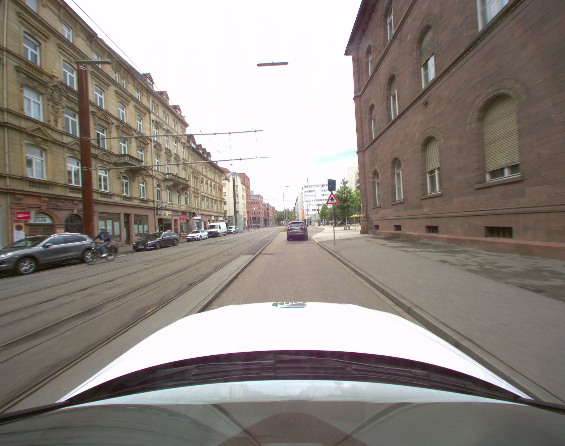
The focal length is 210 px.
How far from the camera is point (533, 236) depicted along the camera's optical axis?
5.86m

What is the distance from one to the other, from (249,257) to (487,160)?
9594mm

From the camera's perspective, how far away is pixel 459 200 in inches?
333

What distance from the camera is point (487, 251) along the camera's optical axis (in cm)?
675

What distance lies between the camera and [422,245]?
9.07 metres

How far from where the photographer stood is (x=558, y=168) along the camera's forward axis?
5.31 metres

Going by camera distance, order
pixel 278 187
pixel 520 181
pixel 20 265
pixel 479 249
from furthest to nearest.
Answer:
pixel 278 187 → pixel 20 265 → pixel 479 249 → pixel 520 181

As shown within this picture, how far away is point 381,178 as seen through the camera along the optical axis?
15.3 meters

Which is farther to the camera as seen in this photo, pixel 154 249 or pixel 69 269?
pixel 154 249

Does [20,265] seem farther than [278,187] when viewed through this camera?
No

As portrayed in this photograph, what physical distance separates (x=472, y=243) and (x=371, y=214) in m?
9.83

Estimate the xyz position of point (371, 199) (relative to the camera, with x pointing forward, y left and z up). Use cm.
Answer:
(1730, -694, 181)

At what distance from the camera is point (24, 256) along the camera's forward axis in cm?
921

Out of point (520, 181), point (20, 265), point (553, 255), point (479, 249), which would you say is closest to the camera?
point (553, 255)

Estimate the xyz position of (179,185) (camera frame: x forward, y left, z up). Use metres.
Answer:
(30.77, 15.50, 5.16)

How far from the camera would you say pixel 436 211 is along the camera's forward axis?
9750 millimetres

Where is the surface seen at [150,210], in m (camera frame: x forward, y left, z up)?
(25.34, 16.31, 1.33)

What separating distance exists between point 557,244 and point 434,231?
16.3 ft

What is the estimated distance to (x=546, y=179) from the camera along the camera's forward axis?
558cm

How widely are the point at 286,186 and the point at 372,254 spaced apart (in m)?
34.1

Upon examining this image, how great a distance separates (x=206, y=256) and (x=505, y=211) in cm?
1176

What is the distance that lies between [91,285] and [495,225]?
12494 mm

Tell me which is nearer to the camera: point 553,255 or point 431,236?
point 553,255
